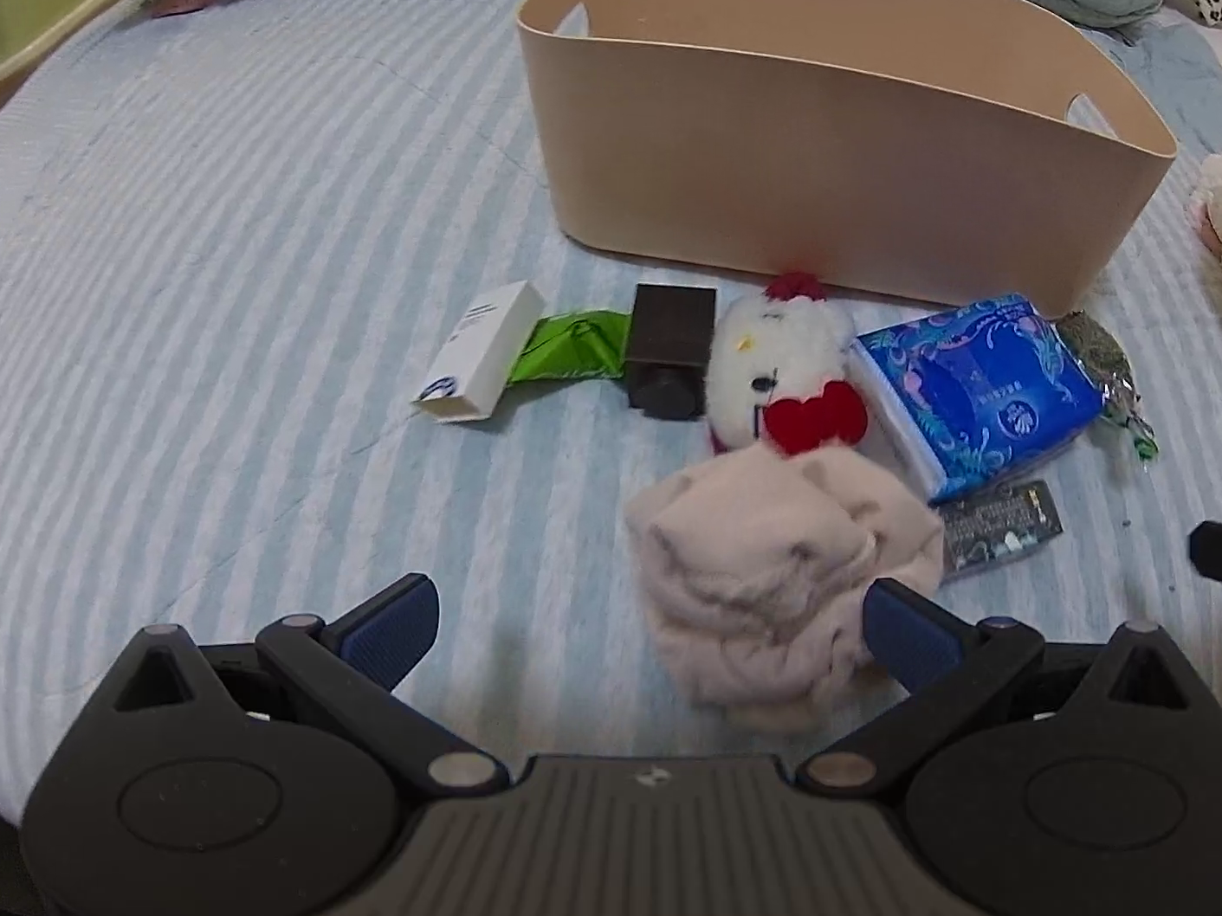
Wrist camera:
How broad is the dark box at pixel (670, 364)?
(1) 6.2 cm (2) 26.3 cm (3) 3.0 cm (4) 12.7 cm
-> 3
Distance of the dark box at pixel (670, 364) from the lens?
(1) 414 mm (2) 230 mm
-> 2
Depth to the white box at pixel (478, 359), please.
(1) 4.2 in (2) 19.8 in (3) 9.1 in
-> 3
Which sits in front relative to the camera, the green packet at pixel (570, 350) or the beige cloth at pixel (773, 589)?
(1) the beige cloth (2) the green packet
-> 1
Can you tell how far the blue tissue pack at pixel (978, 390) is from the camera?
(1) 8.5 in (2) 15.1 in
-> 1
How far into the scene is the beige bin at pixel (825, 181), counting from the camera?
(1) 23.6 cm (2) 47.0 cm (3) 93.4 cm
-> 1
